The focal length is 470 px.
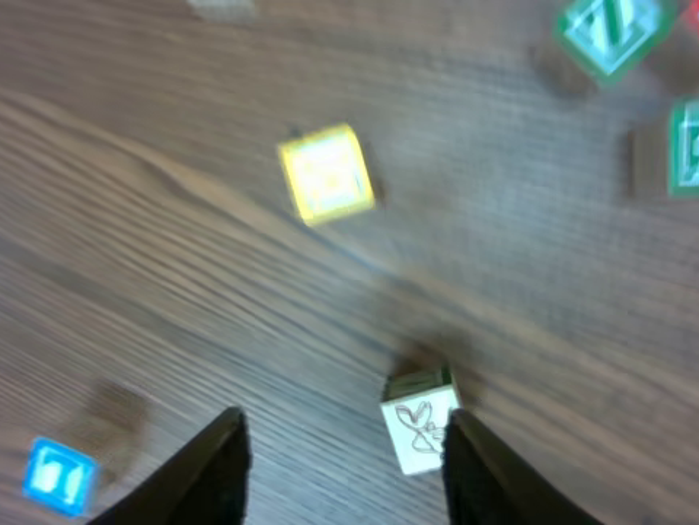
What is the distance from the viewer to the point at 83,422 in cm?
24.1

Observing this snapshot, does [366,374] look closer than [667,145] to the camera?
No

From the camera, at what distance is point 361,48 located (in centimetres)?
20.8

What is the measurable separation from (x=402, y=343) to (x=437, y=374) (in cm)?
2.2

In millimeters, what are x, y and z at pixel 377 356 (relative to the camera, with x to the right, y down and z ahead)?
(13, 43, 217)

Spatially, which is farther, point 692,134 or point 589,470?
point 589,470

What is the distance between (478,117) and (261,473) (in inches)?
7.66

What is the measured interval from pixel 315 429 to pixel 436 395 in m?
0.071

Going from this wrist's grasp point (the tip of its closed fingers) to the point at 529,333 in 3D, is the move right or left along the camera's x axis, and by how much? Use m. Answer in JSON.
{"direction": "right", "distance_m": 0.079}

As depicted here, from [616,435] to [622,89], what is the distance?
0.476ft

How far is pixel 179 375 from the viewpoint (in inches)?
9.20

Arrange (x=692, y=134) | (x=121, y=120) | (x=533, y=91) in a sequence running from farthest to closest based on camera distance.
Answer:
(x=121, y=120) > (x=533, y=91) > (x=692, y=134)

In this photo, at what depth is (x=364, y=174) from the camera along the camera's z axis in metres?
0.181

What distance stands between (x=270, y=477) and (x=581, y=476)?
0.143 meters

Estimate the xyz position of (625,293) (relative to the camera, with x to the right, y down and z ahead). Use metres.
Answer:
(0.116, 0.013, 0.198)

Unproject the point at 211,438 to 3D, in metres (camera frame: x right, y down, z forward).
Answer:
(-0.023, 0.029, 0.077)

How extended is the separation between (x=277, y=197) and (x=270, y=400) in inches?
3.81

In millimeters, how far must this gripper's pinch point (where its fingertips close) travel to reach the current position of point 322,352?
127

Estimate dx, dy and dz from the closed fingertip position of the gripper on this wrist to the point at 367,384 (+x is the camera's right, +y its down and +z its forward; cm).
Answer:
(1.0, 2.2, 12.4)

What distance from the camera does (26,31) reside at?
23.2cm

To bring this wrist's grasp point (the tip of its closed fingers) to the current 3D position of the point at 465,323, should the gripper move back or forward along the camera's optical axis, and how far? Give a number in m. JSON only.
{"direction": "forward", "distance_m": 0.115}

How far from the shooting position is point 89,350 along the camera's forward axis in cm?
24.1

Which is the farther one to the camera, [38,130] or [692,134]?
[38,130]

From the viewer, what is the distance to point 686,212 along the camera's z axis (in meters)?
0.193

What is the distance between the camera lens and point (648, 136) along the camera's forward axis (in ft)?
0.589

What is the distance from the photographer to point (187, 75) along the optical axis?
221 millimetres

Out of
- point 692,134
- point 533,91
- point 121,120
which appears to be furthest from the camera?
point 121,120
